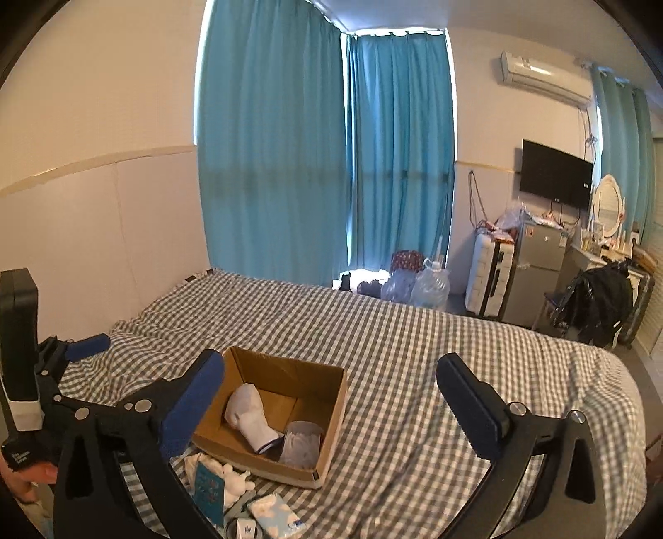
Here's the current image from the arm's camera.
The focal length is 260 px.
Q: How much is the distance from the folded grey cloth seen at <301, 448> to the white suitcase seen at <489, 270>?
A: Looks like 1.71 metres.
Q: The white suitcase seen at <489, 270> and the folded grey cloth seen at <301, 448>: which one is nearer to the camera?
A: It's the folded grey cloth.
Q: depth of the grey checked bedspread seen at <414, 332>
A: 0.57 metres or so.
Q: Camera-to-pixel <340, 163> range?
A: Roughly 2.00 metres from the viewpoint.
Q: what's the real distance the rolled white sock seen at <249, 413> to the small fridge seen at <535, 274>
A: Around 1.93 metres, point to point.
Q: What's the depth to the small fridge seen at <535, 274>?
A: It's 1.41 metres away.
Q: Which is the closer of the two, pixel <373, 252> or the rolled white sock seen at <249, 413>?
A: The rolled white sock seen at <249, 413>, I think.
